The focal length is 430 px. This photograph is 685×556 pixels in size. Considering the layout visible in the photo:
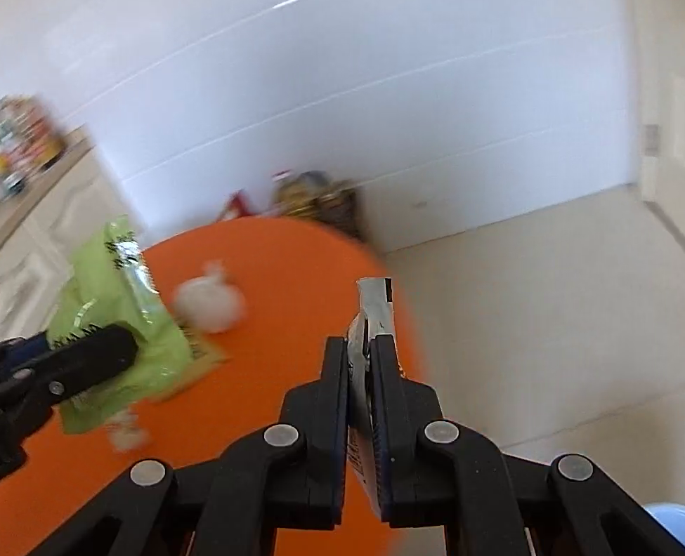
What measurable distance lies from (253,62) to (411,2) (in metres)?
0.475

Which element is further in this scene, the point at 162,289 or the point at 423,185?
the point at 423,185

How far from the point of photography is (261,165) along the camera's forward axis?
1.329m

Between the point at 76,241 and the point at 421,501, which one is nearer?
the point at 421,501

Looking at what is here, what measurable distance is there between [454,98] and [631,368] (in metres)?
0.907

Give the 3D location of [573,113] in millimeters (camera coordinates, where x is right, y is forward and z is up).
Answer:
(746, 1181, 517)

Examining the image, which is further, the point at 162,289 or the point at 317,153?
the point at 317,153

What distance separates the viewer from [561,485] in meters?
0.063

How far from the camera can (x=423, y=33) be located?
41.20 inches

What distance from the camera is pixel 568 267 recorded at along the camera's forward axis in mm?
1210

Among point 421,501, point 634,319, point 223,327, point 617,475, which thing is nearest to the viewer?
point 421,501

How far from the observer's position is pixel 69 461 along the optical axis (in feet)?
1.122

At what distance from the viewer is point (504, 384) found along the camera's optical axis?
3.370 ft

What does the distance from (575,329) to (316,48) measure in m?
1.054

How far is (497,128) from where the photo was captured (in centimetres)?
123.6

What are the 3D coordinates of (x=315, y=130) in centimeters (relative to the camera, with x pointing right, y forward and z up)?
(-8.2, 125.2, 44.1)

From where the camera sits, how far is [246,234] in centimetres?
52.9

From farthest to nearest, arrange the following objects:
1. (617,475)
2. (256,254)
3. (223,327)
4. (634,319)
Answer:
(634,319)
(617,475)
(256,254)
(223,327)

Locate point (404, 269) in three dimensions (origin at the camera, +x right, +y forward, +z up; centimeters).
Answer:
(20.9, 146.0, 2.6)

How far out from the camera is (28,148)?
106.7 centimetres

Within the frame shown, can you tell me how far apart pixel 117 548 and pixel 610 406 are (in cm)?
108.8

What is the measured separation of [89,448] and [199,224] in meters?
1.218

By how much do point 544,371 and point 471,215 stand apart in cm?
64.6
